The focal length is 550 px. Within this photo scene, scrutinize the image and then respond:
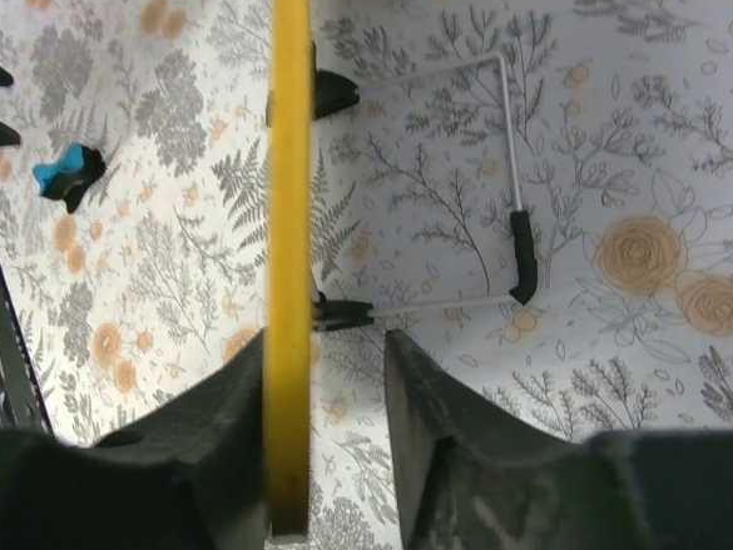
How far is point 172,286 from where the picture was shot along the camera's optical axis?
447mm

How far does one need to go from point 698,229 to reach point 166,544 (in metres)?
0.281

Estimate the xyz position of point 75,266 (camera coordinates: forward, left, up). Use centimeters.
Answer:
(52.2, 28.9, 0.9)

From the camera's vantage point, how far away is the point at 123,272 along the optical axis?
482mm

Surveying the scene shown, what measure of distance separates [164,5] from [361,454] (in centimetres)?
45.5

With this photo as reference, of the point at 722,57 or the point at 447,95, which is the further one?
the point at 447,95

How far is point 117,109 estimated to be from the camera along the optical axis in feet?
1.734

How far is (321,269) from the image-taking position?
0.373 meters

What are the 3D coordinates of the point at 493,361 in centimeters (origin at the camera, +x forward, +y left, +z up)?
(30.5, -7.0, -4.8)

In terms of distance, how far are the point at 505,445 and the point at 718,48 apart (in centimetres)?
28.7

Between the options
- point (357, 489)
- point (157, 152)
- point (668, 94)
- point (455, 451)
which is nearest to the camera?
point (455, 451)

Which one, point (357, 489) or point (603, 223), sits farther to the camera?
point (357, 489)

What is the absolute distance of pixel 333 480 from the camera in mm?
343

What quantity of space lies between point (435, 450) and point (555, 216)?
24.3 cm

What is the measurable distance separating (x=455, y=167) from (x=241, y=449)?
0.271 meters

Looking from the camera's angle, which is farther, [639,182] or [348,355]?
[348,355]

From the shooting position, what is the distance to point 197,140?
459 mm

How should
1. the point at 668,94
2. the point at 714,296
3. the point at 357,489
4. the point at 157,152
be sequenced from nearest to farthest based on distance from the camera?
the point at 714,296
the point at 668,94
the point at 357,489
the point at 157,152

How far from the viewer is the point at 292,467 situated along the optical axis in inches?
3.01

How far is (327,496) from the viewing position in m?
0.343

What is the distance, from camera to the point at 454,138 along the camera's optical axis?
0.336 m

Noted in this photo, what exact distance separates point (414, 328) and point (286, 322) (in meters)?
0.259

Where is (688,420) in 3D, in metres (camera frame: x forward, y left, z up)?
(0.257, -0.148, -0.067)
